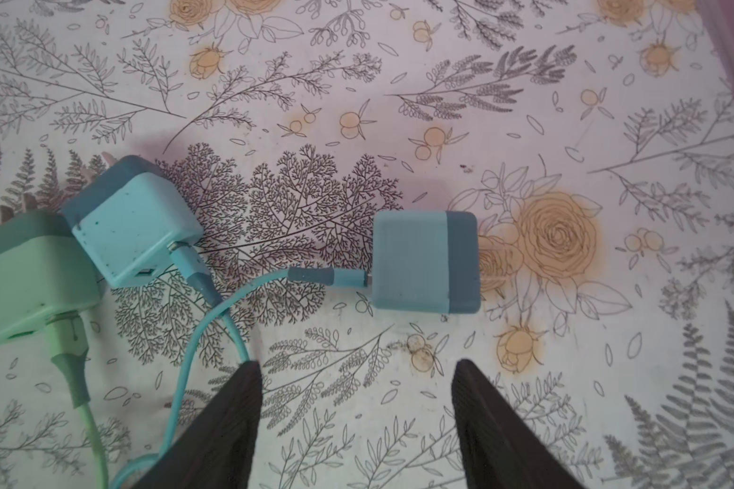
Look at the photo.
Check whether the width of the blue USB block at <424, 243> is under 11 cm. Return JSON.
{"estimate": true}
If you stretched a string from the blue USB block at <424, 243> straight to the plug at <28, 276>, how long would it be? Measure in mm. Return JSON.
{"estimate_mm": 174}
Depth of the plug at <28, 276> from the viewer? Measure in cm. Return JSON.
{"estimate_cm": 13.9}
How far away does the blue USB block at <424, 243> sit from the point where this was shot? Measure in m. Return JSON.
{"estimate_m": 0.138}
